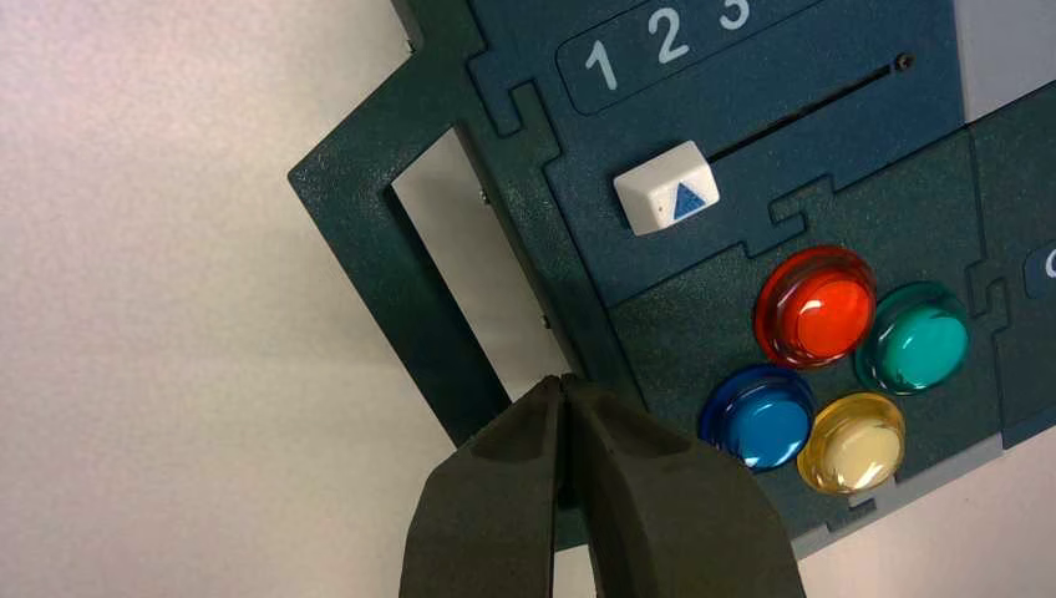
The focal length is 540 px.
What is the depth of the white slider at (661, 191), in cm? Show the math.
Real size ≈ 1.9 cm
Opposite edges: (622, 211), (710, 167)
Apparent size = √((710 - 622)² + (211 - 167)²) = 98 px
Distance = focal length · real size / apparent size = 540 · 1.9 / 98 = 10.5 cm
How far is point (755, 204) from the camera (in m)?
0.13
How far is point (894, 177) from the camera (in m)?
0.13
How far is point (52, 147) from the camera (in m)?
0.17
